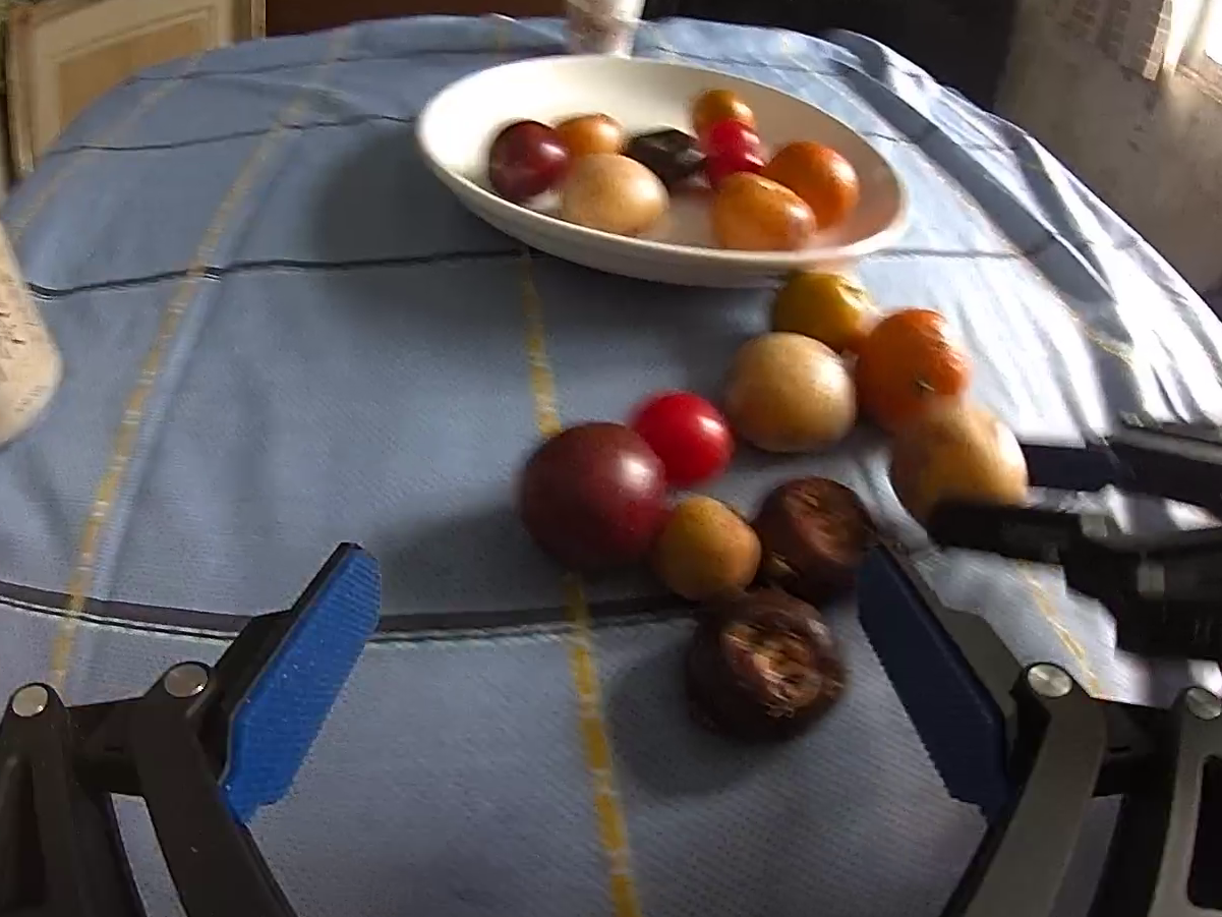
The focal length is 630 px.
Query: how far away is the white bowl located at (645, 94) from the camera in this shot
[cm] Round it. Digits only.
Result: 40
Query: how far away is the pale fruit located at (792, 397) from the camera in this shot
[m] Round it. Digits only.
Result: 0.19
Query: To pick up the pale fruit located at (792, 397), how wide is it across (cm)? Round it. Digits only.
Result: 4
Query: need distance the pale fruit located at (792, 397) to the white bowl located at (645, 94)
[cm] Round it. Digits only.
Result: 29
